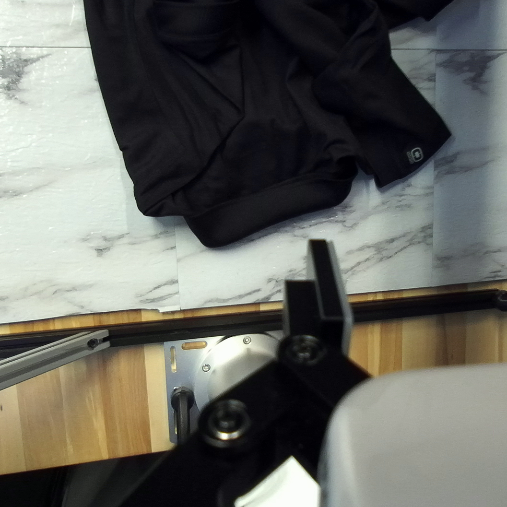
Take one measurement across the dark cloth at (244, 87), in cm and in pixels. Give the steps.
Physical span ≈ 29.5 cm
Endpoints: (113, 130), (388, 41)
Span in the image = √((388 - 113)² + (130 - 41)²) = 289 px
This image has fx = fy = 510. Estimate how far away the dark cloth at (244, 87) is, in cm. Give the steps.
Depth = focal length × physical span / span in the image = 510 × 29.5 / 289 = 52.1 cm
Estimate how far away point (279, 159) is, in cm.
54.0
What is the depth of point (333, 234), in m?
0.582
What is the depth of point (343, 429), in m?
0.071
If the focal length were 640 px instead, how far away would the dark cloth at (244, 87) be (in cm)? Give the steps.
Depth = focal length × physical span / span in the image = 640 × 29.5 / 289 = 65.3 cm
